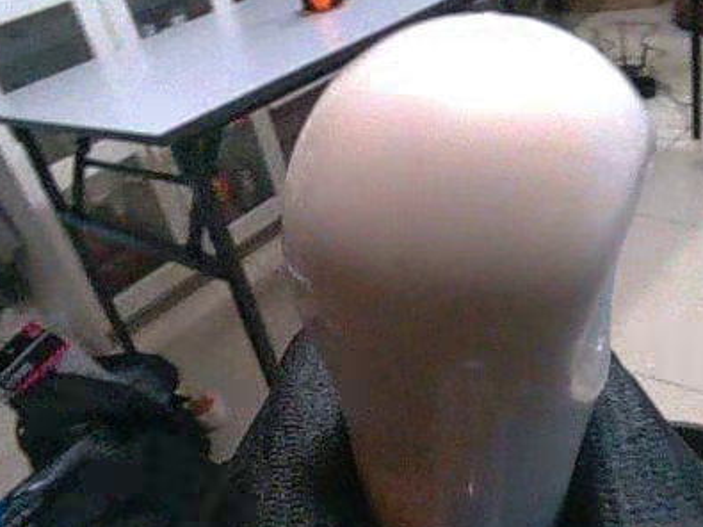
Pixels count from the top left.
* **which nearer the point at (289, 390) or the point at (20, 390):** the point at (289, 390)
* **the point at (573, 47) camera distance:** 2.6 inches
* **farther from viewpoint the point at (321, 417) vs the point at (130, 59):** the point at (130, 59)
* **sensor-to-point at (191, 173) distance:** 34.7 inches
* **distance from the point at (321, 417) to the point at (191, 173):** 33.3 inches
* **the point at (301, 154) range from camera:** 2.6 inches
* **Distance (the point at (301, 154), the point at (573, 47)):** 1.0 inches
